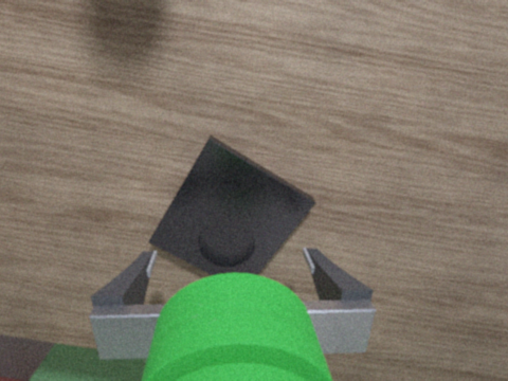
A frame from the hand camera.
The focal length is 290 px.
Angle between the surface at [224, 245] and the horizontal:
0 degrees
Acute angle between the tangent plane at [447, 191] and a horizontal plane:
0 degrees
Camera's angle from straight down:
23 degrees
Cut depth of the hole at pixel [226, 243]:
6 mm
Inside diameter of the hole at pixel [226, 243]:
39 mm
